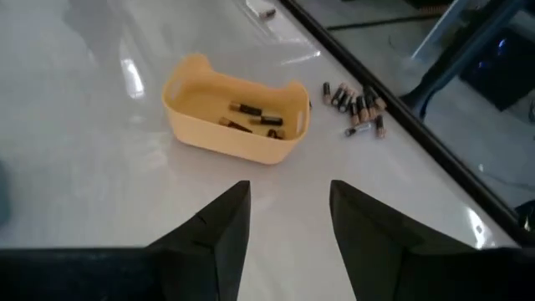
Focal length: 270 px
Where should a robot be, left or right of the batteries located at (360, 104), to pull it away from the side edge of the picture it's nearest?
Left.
If a grasp were aimed at the exact centre of this view, on which side of the gripper would the batteries located at (360, 104) be, left or right?
Right.
